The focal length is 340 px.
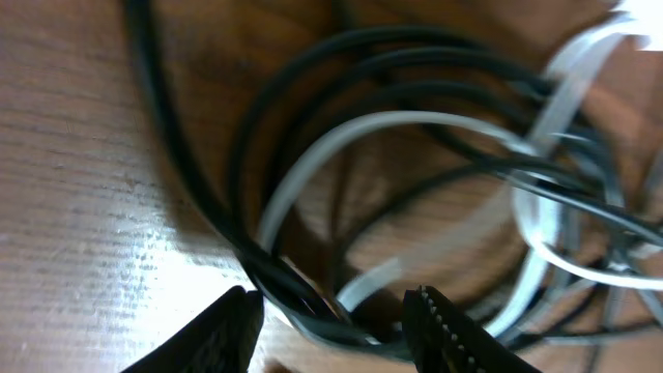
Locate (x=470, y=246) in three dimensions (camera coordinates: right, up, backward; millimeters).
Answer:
(54, -23, -132)

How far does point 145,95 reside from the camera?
0.286 ft

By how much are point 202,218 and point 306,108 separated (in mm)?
45

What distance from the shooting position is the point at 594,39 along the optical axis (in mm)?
112

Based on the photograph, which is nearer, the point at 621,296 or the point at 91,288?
the point at 91,288

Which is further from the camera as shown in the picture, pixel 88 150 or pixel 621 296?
pixel 621 296

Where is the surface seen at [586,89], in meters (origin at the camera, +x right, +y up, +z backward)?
(0.091, 0.035, -0.120)

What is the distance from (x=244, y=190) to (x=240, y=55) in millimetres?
38

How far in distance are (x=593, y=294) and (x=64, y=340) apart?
216 mm

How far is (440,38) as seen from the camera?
0.099 m

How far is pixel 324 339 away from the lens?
0.117 metres

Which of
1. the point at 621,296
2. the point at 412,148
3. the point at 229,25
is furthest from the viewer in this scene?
the point at 621,296

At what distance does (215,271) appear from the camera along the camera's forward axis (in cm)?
10.9

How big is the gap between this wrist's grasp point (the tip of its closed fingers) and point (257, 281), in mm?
26

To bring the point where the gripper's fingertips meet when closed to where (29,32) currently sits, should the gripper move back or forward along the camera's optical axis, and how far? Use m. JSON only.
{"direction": "back", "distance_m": 0.018}

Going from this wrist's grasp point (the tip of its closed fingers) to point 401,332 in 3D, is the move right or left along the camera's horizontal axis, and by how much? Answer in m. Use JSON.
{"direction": "right", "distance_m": 0.028}

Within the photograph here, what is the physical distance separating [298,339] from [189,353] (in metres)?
0.073

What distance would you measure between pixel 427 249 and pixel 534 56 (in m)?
0.075

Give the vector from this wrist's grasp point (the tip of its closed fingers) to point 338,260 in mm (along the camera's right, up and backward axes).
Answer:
(3, 8, -24)

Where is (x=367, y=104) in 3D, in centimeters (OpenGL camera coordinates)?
(1.0, 2.5, -10.0)

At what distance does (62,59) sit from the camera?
0.263 ft

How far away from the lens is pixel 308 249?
114 mm

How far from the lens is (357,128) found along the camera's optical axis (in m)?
0.101

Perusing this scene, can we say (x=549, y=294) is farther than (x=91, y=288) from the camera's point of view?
Yes

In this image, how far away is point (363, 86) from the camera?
0.329 feet

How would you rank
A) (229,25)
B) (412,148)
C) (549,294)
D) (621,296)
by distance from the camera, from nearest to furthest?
(229,25), (412,148), (549,294), (621,296)

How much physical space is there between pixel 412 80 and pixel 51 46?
0.308 ft
